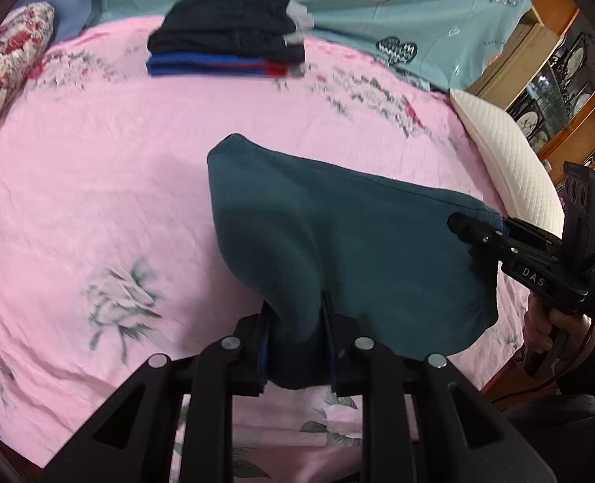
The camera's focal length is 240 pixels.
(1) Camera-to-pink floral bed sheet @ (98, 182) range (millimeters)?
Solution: 181 millimeters.
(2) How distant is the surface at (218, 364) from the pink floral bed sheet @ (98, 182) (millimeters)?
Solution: 236 millimeters.
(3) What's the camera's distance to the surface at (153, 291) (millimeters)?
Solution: 166 millimeters.
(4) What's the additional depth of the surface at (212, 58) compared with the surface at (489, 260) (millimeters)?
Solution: 84 millimeters.
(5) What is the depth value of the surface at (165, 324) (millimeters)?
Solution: 158 millimeters.
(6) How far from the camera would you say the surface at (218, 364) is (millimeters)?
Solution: 65 millimeters.
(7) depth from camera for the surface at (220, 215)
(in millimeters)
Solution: 145 millimeters.
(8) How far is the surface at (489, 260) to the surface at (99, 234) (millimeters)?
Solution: 356 millimeters.
